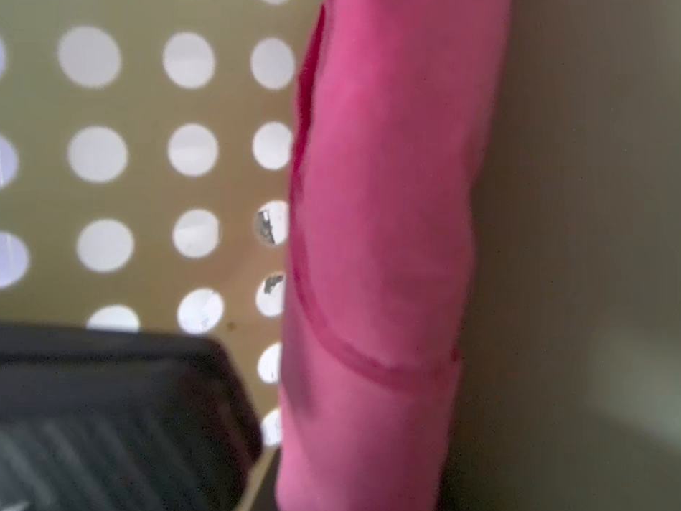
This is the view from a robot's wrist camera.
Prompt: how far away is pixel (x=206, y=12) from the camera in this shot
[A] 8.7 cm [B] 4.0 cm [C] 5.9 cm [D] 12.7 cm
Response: A

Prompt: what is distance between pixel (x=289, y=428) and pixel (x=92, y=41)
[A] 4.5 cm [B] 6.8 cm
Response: B

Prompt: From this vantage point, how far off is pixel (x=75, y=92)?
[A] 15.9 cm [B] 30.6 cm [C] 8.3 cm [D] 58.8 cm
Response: C

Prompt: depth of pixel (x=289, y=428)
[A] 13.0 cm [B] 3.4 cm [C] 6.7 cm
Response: C

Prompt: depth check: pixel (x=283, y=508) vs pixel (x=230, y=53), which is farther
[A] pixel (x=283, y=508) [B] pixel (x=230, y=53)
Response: B

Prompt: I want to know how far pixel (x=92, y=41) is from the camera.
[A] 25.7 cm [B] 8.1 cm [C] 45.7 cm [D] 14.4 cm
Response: B

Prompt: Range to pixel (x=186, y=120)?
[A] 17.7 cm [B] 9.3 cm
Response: B

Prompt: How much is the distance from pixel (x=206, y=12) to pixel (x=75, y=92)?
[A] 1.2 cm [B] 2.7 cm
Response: B

